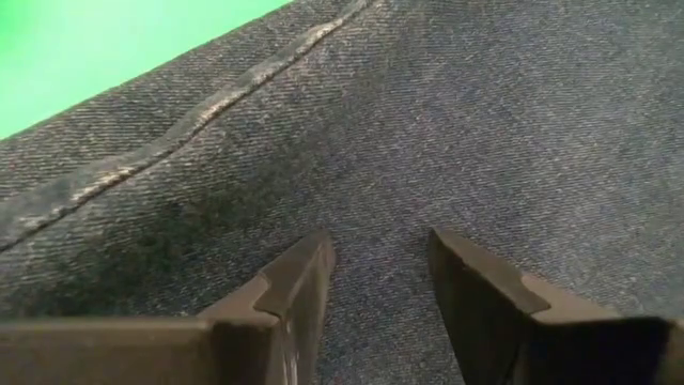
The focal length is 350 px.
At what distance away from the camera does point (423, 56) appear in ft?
0.359

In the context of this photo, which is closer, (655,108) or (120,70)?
(120,70)

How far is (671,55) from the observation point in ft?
0.436

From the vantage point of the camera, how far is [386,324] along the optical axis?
0.348 feet

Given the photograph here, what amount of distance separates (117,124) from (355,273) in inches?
2.97

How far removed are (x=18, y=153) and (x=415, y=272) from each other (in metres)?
0.109

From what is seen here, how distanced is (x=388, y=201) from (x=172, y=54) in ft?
0.244

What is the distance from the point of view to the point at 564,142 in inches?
4.80

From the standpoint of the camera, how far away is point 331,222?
0.102 m

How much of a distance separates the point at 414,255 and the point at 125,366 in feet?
0.281

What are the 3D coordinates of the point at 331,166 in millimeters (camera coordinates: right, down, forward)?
(-2, -8, 102)

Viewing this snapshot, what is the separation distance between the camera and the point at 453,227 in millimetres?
112

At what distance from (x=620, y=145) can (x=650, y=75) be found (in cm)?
3.1

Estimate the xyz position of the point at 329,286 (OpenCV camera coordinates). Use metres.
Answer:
(-0.003, 0.027, 0.102)

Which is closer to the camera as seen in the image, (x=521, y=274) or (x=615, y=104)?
(x=521, y=274)

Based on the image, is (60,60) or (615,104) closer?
(60,60)

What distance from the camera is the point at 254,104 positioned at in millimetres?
91

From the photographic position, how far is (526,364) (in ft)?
0.193

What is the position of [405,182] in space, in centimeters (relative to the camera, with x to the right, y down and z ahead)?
(2.1, -0.3, 10.7)

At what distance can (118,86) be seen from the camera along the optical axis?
0.281 ft

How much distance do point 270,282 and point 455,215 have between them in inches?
2.64
